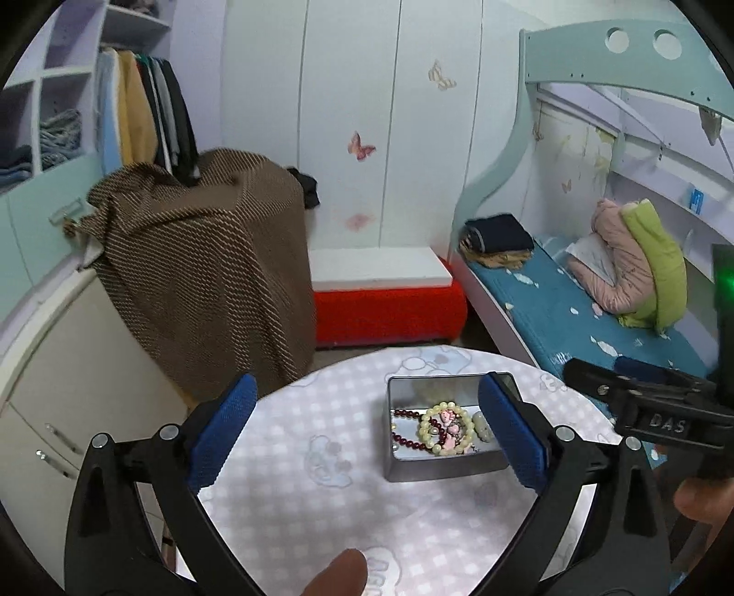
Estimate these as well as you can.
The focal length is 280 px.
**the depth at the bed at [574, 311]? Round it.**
94 cm.

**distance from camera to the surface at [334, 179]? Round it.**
118 cm.

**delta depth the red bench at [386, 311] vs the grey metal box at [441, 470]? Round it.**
96 cm.

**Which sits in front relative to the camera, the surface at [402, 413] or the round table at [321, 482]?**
The round table at [321, 482].

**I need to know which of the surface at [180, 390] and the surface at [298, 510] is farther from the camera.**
The surface at [180, 390].

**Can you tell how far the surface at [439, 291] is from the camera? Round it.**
116 cm.

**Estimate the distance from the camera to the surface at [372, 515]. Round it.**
21 cm.

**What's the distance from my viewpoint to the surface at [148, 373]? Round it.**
67 cm.

